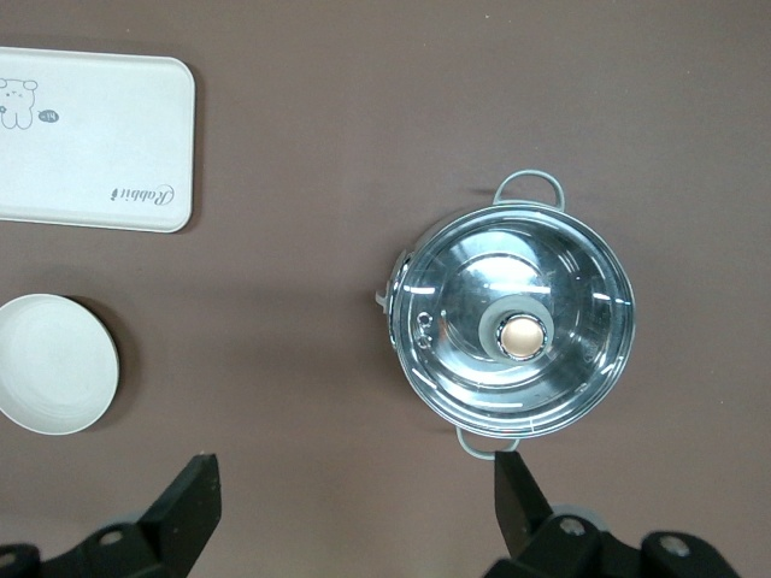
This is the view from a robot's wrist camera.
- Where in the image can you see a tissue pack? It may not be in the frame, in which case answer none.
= none
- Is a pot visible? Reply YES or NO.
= YES
